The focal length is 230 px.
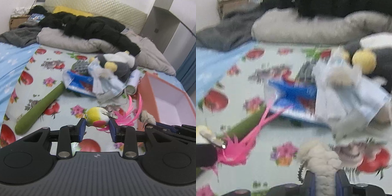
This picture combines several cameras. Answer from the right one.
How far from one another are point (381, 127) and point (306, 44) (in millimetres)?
440

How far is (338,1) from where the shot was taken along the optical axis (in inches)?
29.41

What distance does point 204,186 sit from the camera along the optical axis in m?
0.366

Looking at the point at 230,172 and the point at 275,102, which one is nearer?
the point at 230,172

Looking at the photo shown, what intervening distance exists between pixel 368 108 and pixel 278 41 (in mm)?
504

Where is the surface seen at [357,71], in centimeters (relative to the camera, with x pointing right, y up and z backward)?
(11.7, 5.0, -41.1)

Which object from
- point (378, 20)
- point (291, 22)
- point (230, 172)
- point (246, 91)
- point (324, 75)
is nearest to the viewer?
point (230, 172)

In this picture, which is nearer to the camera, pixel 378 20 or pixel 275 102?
pixel 275 102

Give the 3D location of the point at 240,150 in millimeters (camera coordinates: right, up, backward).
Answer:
(-43, -40, -170)

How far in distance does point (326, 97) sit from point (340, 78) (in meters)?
0.045

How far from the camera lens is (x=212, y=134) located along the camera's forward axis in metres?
0.188

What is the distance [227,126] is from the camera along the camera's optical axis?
1.618 ft

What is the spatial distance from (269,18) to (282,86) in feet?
1.754

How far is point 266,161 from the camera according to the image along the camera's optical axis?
1.294 feet

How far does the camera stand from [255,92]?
1.910 ft

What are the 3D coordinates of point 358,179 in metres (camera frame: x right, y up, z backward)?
(0.100, -0.128, -0.329)

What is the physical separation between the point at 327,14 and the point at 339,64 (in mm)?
373

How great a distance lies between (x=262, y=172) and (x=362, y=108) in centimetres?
21.0

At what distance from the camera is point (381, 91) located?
38.7 centimetres

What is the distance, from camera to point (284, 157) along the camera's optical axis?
396mm

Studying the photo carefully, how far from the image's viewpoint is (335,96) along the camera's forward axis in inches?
16.74

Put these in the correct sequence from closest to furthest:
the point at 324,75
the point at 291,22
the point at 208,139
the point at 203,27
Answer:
the point at 208,139, the point at 324,75, the point at 291,22, the point at 203,27

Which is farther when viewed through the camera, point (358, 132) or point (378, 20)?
point (378, 20)
